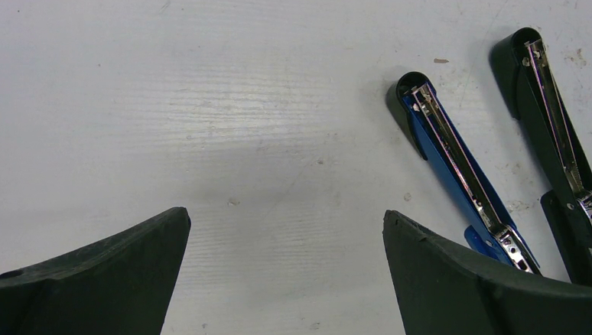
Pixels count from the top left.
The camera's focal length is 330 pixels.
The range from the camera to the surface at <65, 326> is 7.0cm.
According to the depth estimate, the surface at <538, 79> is 24.0cm from the camera.
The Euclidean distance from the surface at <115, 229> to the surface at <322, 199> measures 15.2cm.
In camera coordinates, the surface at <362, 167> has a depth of 25.7cm.
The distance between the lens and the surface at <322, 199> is 25.4cm.
